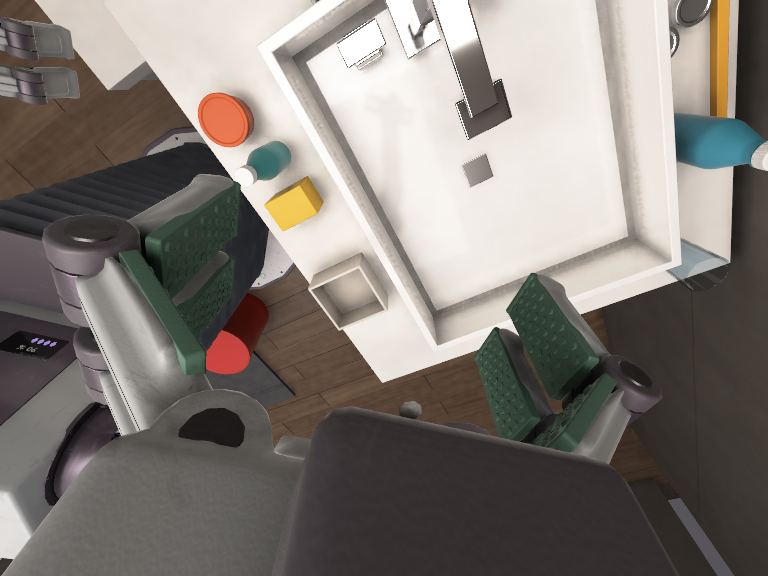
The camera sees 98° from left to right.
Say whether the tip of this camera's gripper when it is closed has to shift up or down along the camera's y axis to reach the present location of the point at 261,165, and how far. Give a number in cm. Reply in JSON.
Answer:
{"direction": "up", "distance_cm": 17.5}

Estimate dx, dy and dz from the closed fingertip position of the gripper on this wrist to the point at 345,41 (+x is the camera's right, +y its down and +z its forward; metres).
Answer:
(-0.045, -0.303, 0.274)

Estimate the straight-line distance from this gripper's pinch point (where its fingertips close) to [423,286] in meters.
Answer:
0.590

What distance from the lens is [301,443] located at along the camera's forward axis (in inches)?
2.05

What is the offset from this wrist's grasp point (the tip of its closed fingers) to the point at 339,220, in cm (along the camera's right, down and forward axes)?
(-8.3, -12.9, 50.7)

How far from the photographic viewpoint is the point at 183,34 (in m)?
0.494

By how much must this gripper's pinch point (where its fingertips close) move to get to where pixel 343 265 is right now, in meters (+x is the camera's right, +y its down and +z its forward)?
(-0.079, -0.044, 0.532)

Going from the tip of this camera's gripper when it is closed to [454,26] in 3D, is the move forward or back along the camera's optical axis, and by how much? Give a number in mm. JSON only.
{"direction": "forward", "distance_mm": 170}

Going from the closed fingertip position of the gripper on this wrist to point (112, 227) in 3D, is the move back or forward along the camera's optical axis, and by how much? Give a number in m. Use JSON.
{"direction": "back", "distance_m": 0.064}

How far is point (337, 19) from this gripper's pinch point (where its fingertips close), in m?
0.485

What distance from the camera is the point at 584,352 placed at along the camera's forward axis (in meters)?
0.096

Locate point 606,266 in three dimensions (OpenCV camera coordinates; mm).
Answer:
(421, -41, 628)

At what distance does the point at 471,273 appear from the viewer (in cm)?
69.1

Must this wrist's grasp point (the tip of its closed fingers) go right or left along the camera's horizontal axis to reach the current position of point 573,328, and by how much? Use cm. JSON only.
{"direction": "right", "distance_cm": 6.3}

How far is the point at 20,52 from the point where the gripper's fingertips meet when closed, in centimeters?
32.0

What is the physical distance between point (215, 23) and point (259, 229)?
2.071 feet

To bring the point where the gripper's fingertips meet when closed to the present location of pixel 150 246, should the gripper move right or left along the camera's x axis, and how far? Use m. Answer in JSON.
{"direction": "left", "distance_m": 0.051}

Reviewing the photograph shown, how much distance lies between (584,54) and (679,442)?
5.316 feet

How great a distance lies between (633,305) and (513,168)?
40.55 inches

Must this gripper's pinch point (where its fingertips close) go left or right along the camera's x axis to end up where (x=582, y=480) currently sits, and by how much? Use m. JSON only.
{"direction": "right", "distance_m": 0.021}
